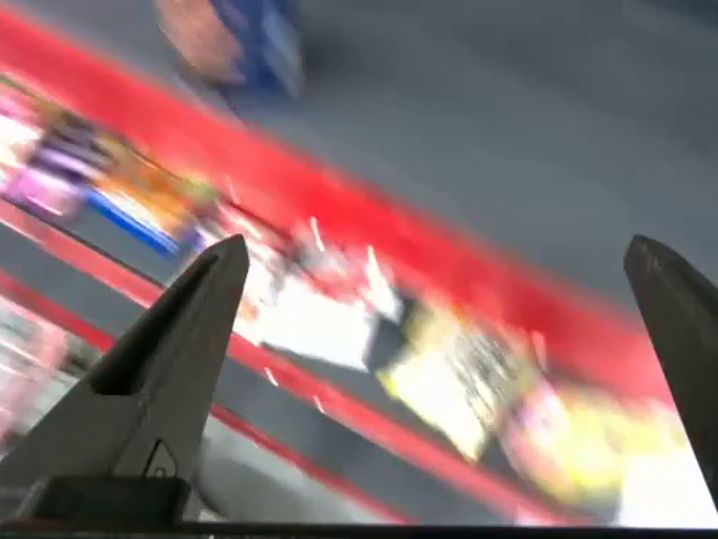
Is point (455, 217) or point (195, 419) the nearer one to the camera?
point (195, 419)

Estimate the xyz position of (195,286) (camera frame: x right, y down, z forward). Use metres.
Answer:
(-0.033, 0.004, 0.104)

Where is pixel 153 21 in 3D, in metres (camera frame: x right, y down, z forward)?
(-0.126, -0.153, 0.313)

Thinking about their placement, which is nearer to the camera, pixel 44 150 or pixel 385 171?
pixel 385 171

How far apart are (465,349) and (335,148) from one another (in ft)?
1.434

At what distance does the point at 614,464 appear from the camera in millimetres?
501

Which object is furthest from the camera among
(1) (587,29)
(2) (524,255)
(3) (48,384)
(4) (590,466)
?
(3) (48,384)

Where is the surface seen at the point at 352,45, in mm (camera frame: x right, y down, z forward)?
(-3, -144, 317)

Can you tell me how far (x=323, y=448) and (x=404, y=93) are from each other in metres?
0.833

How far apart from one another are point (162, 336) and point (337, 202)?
0.588 ft

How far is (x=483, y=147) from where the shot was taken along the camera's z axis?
0.279 metres

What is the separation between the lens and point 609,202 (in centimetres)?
26.5

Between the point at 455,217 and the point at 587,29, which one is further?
the point at 587,29

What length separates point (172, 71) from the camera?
0.945 feet

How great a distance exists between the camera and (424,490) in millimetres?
956

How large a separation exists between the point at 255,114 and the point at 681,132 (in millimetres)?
267

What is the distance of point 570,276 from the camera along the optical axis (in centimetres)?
23.7

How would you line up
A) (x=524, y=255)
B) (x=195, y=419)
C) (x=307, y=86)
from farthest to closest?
(x=307, y=86) > (x=524, y=255) > (x=195, y=419)

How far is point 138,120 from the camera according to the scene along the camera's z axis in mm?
299

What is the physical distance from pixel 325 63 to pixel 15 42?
18.7cm

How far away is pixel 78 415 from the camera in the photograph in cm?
7.5

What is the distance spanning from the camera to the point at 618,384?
0.244m

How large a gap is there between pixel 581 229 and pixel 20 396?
4.065 ft
